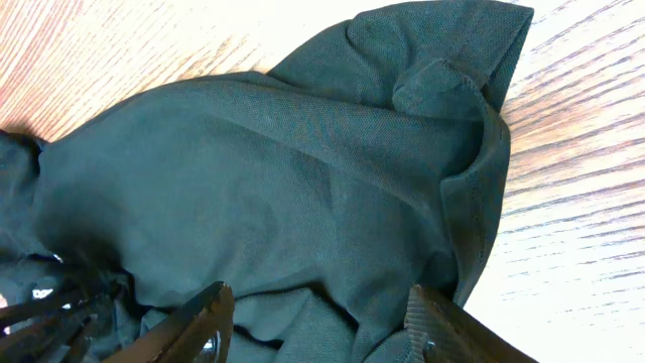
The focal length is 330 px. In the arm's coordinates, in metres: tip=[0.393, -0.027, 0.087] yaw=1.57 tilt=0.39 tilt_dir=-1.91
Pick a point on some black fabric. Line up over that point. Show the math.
Black fabric: at (298, 182)
Going straight down, the gripper lands at: (381, 199)
Error right in the image ≈ -0.049 m
Error up in the image ≈ 0.004 m
Image right, in the arm's axes = (cos(yaw), sin(yaw)) = (cos(1.57), sin(1.57)) = (0.001, 1.000)
Image up, in the arm's axes = (-sin(yaw), cos(yaw)) = (-1.000, 0.001)
Move = error right · image right + error up · image up = -0.049 · (0.001, 1.000) + 0.004 · (-1.000, 0.001) = (-0.004, -0.049) m
Goal = tip + move = (0.393, -0.027) + (-0.004, -0.049) = (0.389, -0.076) m
Distance to move = √((-0.004)² + (-0.049)²) = 0.049 m
Lined up to begin with (within 0.02 m)? 0.049 ≥ 0.02, so no
